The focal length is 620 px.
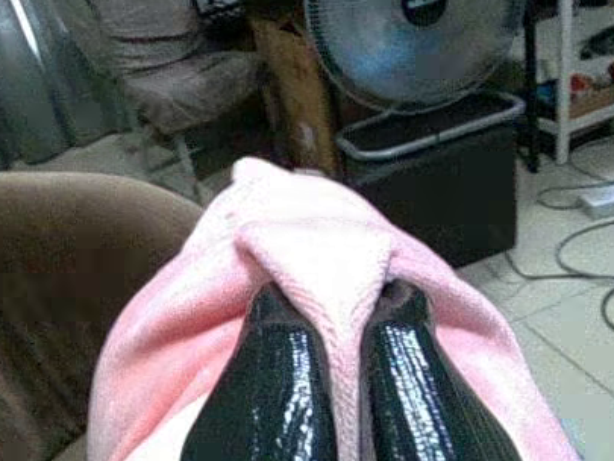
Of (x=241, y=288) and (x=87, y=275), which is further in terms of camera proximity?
(x=87, y=275)

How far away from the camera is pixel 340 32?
126.2 centimetres

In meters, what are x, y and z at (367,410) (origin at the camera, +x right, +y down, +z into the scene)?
(0.007, 0.020, 0.070)

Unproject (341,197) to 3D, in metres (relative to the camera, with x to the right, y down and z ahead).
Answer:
(0.010, -0.009, 0.185)

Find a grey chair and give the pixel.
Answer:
(156, 37)

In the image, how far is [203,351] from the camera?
12.8cm

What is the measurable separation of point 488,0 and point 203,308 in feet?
4.314

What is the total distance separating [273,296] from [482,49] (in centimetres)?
135.1

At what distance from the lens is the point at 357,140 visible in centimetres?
139.9

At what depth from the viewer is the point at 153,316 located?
0.137 meters

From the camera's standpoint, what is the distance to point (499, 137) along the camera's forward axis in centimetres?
133.6

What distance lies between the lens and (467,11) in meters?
1.283

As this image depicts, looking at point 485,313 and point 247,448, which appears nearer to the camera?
point 247,448

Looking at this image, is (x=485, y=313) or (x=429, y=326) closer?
(x=429, y=326)

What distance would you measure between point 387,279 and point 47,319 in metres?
0.677

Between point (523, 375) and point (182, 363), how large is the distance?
0.229 ft

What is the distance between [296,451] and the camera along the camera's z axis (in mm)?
62

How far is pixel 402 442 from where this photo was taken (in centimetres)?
6.4
